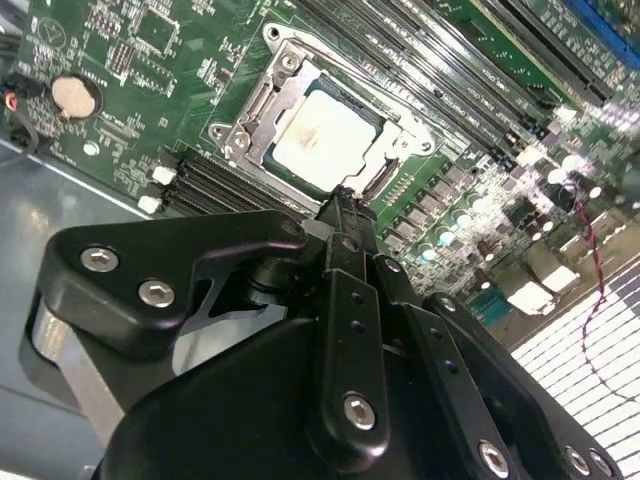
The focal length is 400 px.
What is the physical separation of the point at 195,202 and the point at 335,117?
0.092m

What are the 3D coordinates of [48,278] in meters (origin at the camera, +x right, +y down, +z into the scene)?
(-0.045, 0.007, 0.065)

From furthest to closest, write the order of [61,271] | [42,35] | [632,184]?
[632,184], [42,35], [61,271]

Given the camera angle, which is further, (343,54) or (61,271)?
(343,54)

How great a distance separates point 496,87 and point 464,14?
0.046 metres

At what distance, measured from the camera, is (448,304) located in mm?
117

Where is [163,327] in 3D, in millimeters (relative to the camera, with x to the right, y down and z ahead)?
(-26, 15, 66)

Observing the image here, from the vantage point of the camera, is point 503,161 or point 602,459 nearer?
point 602,459

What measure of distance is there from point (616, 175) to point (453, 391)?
0.208 meters

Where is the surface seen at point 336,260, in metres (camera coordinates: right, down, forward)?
(0.005, 0.006, 0.110)

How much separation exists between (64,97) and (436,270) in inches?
8.91

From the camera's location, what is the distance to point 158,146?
0.210 metres

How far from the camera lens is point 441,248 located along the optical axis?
24.3 centimetres

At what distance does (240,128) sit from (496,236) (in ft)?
0.529

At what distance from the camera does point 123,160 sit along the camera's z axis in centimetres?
21.4

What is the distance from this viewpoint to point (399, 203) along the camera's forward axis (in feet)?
0.746

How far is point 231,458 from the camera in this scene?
54 millimetres

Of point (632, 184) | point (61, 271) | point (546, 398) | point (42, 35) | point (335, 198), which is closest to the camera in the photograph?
point (61, 271)

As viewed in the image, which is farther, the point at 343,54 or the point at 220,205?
the point at 220,205

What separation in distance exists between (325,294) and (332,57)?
0.440 ft

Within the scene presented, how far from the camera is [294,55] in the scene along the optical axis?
0.180 metres

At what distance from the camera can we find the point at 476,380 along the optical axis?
0.099 m

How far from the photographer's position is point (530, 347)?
231 millimetres
